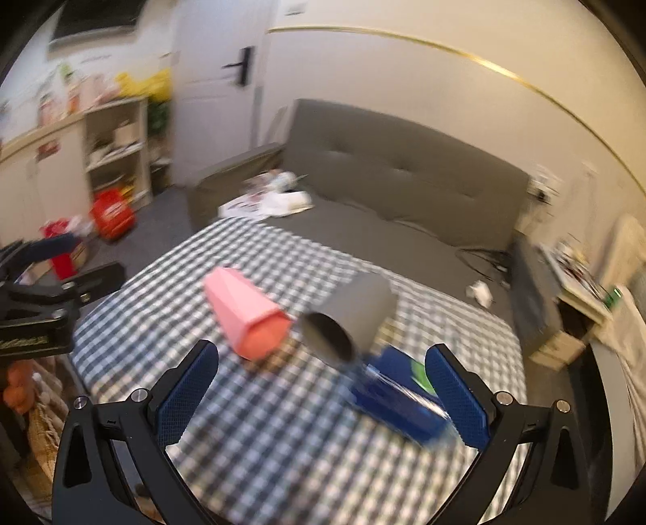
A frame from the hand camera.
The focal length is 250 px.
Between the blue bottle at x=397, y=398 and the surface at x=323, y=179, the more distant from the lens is the surface at x=323, y=179.
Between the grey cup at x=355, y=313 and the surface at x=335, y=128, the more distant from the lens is the surface at x=335, y=128.
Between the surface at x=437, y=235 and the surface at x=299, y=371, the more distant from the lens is the surface at x=437, y=235.
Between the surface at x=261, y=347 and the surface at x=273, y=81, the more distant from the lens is the surface at x=273, y=81.
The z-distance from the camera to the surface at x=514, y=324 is 678 mm.
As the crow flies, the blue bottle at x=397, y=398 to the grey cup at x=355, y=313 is 88 mm.
